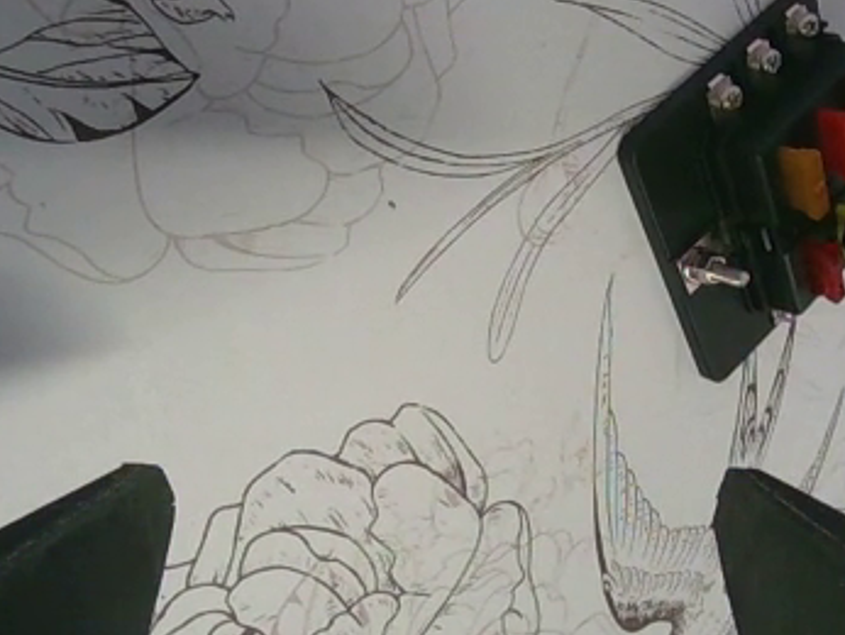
remaining stroke from the jaw tips to the yellow fuse at pixel (802,172): 4.0 inches
the yellow fuse at pixel (802,172) horizontal offset from tool tip: 3.6 inches right
